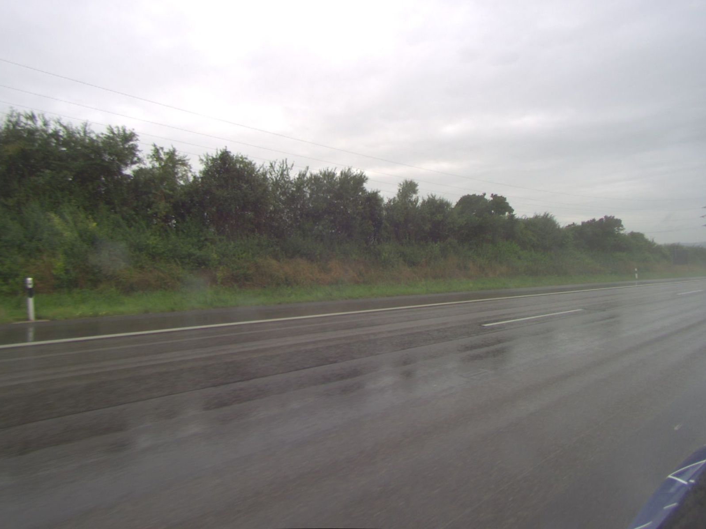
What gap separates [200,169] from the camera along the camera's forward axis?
21339mm

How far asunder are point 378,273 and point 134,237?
1279 cm

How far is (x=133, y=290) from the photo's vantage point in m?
15.1

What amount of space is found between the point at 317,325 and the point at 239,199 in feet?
43.3

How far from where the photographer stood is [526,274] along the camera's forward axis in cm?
3423

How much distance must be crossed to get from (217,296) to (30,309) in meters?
5.44

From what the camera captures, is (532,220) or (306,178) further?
(532,220)

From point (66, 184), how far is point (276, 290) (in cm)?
971

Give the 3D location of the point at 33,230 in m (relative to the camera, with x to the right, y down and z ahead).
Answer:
(-10.97, -1.13, 14.48)

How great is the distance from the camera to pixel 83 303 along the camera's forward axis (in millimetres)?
12906

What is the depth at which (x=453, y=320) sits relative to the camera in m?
11.1

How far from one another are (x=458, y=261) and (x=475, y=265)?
61.1 inches

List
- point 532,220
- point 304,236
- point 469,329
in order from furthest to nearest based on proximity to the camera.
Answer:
point 532,220 > point 304,236 > point 469,329

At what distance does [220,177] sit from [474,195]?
22.1 meters

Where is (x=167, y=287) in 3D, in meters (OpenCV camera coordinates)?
(-6.92, 0.81, 16.04)

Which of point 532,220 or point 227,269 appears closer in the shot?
point 227,269

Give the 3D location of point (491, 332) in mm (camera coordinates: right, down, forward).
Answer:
(2849, 1346, 9231)

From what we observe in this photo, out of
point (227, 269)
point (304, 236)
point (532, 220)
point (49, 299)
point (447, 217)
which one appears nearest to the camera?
point (49, 299)

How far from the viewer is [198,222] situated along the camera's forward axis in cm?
2012

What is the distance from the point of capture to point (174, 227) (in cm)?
1759

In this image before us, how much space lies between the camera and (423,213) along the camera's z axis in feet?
104

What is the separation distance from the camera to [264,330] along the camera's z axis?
908cm

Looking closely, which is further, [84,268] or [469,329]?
[84,268]
